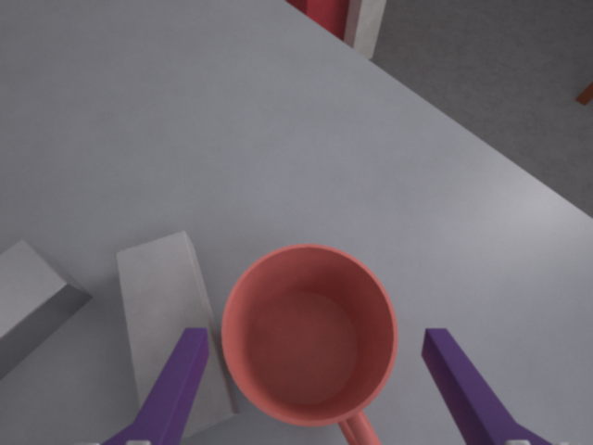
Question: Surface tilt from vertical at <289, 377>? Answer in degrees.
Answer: 90°

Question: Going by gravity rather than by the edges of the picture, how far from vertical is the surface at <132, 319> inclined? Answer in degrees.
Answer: 90°

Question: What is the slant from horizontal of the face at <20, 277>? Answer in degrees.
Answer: 0°

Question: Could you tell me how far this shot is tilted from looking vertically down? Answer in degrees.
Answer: 29°

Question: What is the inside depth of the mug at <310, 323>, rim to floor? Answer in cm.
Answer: 7cm

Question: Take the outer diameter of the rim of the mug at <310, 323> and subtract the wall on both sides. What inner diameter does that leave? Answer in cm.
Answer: 9cm

